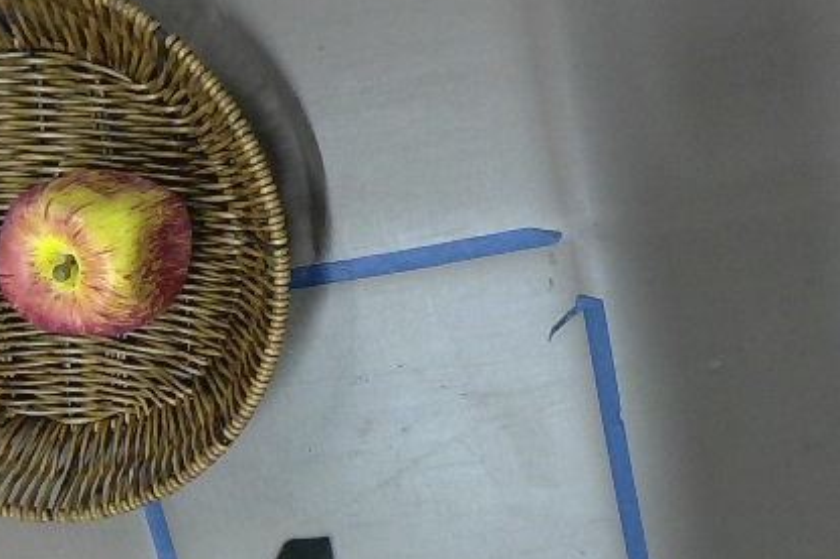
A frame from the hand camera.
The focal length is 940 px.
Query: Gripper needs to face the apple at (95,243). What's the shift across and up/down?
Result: Left by 18.7 cm; up by 0.1 cm.
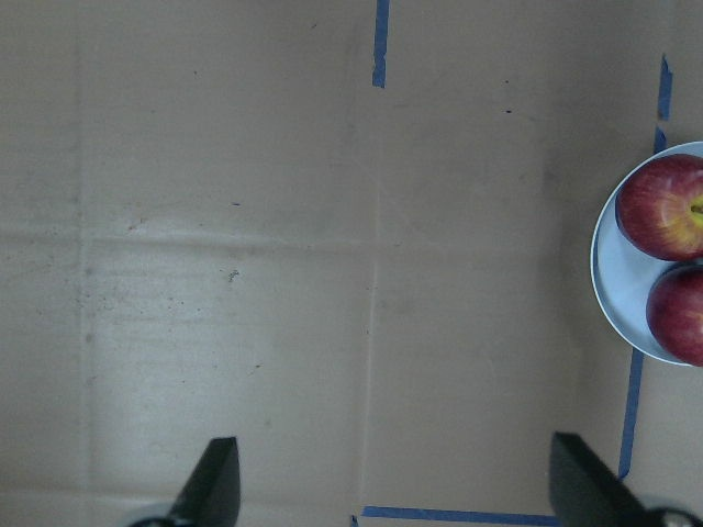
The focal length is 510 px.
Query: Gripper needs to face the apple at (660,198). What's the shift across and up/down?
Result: Right by 20.0 cm; up by 8.4 cm.
